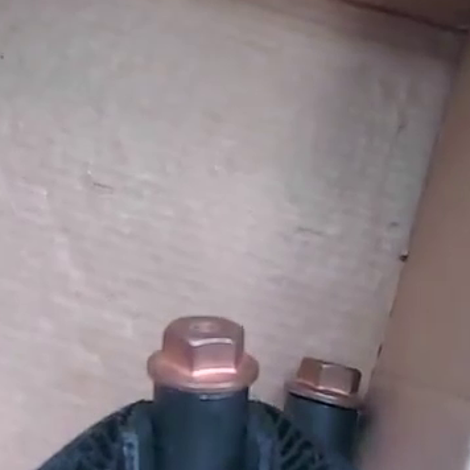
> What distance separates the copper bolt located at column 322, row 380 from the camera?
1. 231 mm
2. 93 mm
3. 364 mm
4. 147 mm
4
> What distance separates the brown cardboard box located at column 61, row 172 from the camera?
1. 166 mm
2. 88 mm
1
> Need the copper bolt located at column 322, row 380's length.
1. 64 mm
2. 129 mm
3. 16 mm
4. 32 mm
3
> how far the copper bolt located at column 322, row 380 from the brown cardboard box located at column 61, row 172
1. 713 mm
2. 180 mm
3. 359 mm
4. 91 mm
4
